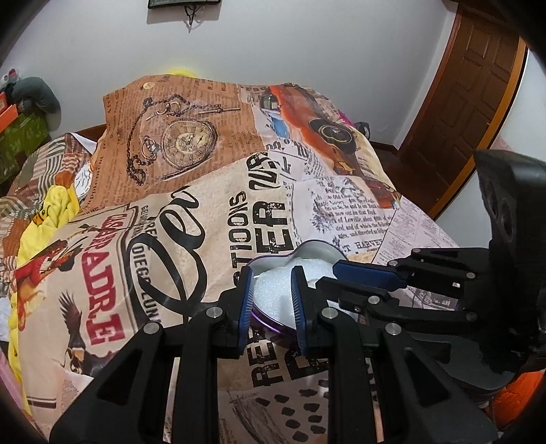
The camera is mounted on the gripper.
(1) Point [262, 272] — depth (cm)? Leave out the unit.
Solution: 17.5
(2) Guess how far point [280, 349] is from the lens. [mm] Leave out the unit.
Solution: 142
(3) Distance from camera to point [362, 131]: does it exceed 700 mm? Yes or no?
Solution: Yes.
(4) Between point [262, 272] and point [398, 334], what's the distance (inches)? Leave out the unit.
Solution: 5.0
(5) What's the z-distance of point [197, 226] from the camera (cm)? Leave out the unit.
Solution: 23.3
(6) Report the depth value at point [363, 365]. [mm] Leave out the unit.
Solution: 49
